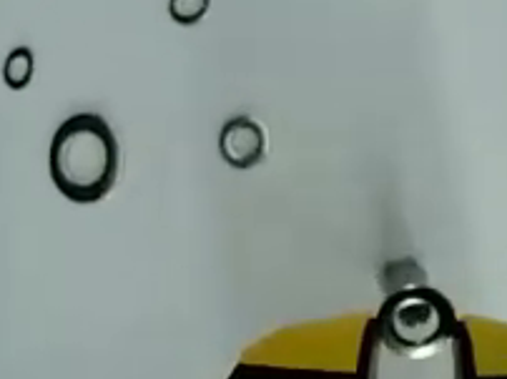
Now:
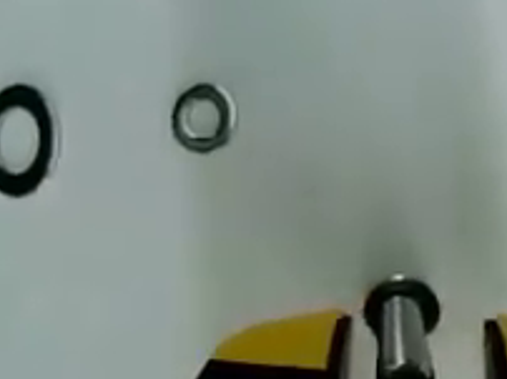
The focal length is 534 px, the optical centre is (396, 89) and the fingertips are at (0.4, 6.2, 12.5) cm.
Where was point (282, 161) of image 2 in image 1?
[306, 179]
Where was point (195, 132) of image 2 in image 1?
[238, 153]
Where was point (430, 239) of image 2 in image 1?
[424, 247]
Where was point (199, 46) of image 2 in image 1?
[237, 86]
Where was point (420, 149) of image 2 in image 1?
[413, 173]
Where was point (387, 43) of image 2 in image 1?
[384, 88]
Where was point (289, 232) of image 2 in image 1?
[312, 234]
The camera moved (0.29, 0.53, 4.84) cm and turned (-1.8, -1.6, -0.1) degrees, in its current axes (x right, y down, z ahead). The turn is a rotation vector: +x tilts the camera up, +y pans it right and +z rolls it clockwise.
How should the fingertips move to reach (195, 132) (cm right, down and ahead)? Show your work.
Match in image 1: (238, 153)
Lens distortion: large, but it mostly cancels out here
With the camera's turn undone = (238, 153) rotated by (1.8, 1.6, 0.1) degrees = (254, 135)
Disparity in x = 254 - 195 = 59 px
Pixels from centre = 254 - 396 = -142 px
Depth = (focal length * move right - pixels from centre * move ahead) / disparity = (534 * 0.29 - (-142) * 4.84) / 59 = (154.86 - (-687.28)) / 59 = 842.14 / 59 = 14.3 cm
Right of the camera ~ -5.7 cm
Down from the camera ~ 1.2 cm
Offset = (right, down, depth) - fingertips = (-5.7, 1.2, 14.3) - (0.4, 6.2, 12.5) = (-6.1, -5.0, 1.8) cm
Between the fingers? no
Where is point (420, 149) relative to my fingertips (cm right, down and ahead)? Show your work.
Match in image 1: (413, 173)
Lens distortion: small
With the camera's turn undone = (413, 173) rotated by (1.8, 1.6, 0.1) degrees = (428, 156)
Disparity in x = 428 - 420 = 8 px, too small to triangulate
Estimated depth ~ 14.0 cm
Right of the camera = (x - centre x) * depth / focal length = (420 - 396) * 14.0 / 534 = 0.6 cm
Down from the camera = (y - centre y) * depth / focal length = (149 - 89) * 14.0 / 534 = 1.6 cm
Offset = (right, down, depth) - fingertips = (0.6, 1.6, 14.0) - (0.4, 6.2, 12.5) = (0.2, -4.6, 1.5) cm
Between the fingers? no
